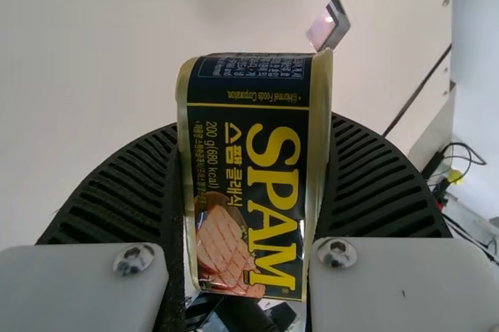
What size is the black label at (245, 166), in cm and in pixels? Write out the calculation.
Actual size ≈ 8.4 cm
Edges: (240, 294), (250, 54)
Apparent size = √((250 − 240)² + (294 − 54)²) = 240 px
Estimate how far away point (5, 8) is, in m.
0.165
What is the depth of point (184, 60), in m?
0.256
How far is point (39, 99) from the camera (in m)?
0.198
